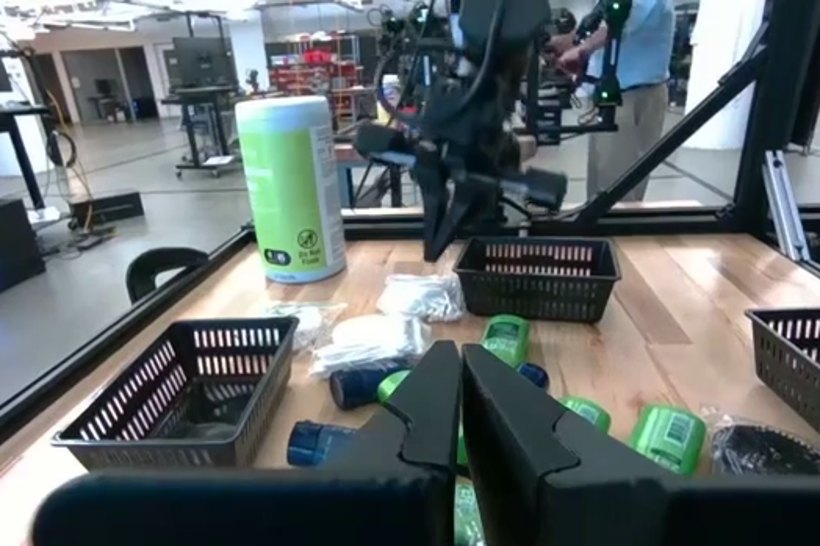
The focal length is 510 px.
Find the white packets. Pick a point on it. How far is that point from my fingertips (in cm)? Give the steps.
Where the fingertips would meet: pixel (457, 375), depth ≈ 11.0 cm
White packets: pixel (415, 294), depth ≈ 53.3 cm
Ahead = object depth - fingertip depth = 53.3 - 11.0 = 42.3 cm
Right of the fingertips ≈ -0.5 cm
Down from the fingertips ≈ -1.0 cm
Total distance = sqrt(ahead^2 + right^2 + down^2) = sqrt(42.3^2 + (-0.5)^2 + (-1.0)^2) = 42.3 cm
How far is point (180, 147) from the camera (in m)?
5.19
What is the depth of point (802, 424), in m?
0.34
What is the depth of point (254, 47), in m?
4.24
